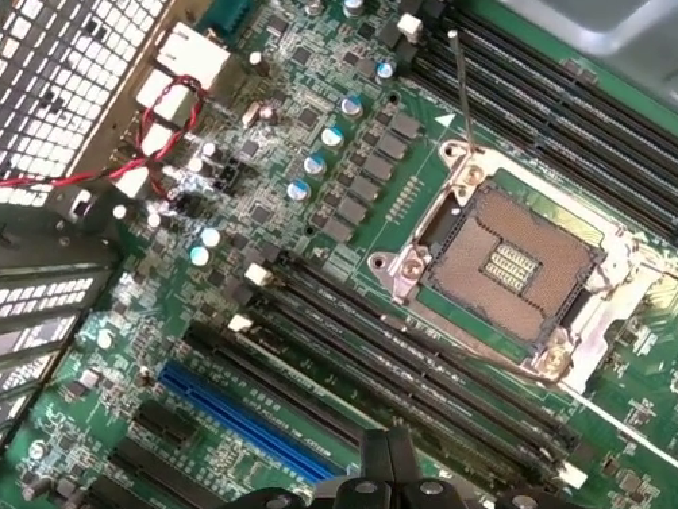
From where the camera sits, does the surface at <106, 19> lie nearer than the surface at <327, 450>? Yes.
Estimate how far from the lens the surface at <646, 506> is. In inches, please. About 8.7 inches.
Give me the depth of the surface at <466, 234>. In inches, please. About 8.7 inches.
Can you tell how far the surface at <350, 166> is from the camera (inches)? About 8.9 inches.
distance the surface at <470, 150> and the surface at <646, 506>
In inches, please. About 6.6 inches.
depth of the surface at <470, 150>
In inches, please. About 8.5 inches.
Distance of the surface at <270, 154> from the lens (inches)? About 9.0 inches.
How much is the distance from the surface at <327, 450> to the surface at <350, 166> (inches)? About 4.8 inches.
